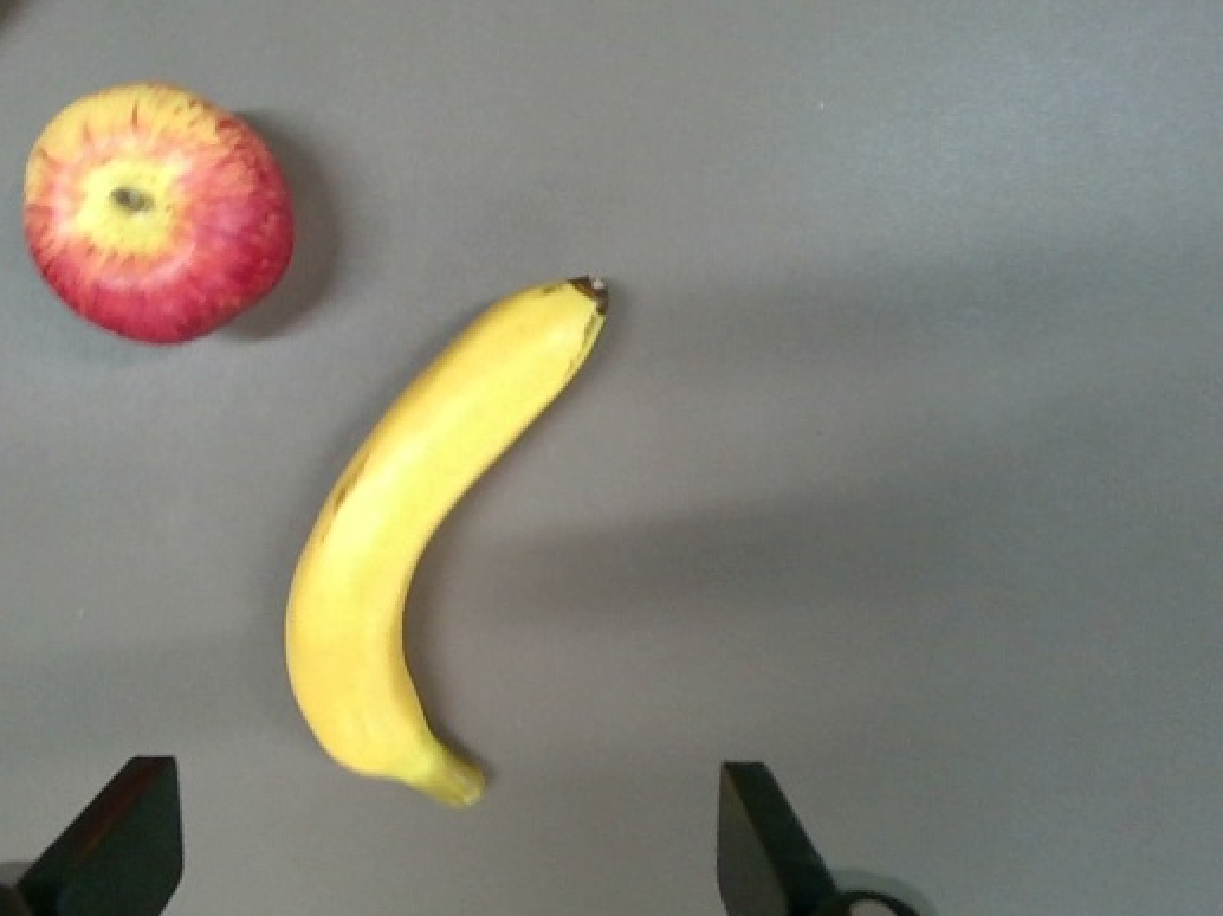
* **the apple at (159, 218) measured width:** 7.3 centimetres
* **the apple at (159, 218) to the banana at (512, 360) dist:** 10.9 centimetres
